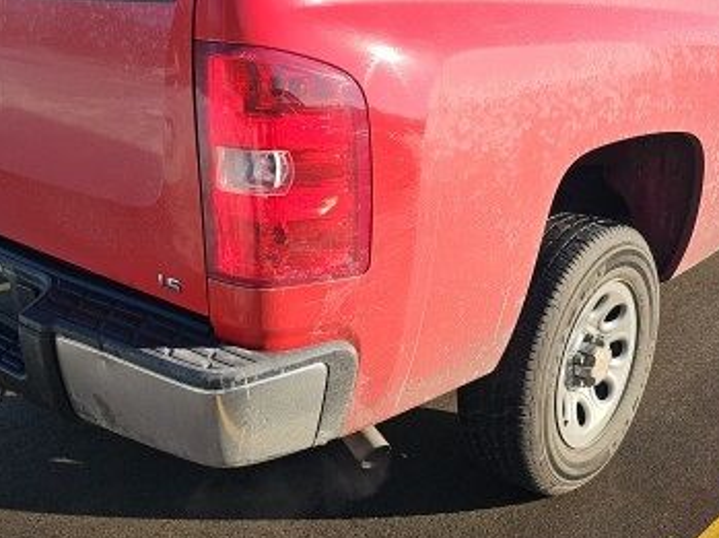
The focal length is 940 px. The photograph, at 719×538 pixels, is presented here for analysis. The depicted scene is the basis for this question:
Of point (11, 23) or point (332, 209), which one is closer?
point (332, 209)

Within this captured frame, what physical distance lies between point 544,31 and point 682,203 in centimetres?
113

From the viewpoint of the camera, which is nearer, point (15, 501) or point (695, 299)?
point (15, 501)

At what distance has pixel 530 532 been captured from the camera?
9.19ft

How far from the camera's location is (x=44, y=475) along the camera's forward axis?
3.18 meters

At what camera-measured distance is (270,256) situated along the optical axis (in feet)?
6.16

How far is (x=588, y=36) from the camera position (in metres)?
2.44

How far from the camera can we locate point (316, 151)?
1.85m

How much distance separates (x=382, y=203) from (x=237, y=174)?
31cm

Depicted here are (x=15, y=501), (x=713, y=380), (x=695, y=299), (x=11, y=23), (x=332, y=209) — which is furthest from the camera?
(x=695, y=299)

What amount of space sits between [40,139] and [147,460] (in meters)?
1.37

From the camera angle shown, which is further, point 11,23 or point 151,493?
point 151,493

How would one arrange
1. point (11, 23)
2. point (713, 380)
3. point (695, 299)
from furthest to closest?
point (695, 299), point (713, 380), point (11, 23)

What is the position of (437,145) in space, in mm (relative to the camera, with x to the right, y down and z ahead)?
(170, -268, 2019)

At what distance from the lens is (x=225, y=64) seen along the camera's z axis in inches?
70.7

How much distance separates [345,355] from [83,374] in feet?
1.89

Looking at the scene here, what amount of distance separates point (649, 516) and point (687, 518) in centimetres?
12

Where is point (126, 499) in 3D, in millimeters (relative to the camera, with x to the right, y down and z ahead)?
(-735, 731, 3031)

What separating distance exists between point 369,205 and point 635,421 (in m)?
2.00

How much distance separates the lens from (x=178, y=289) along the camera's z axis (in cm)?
206

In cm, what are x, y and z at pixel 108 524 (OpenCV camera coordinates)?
(-76, 77, 290)

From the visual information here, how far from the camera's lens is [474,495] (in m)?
3.00

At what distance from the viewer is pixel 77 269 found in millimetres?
2345
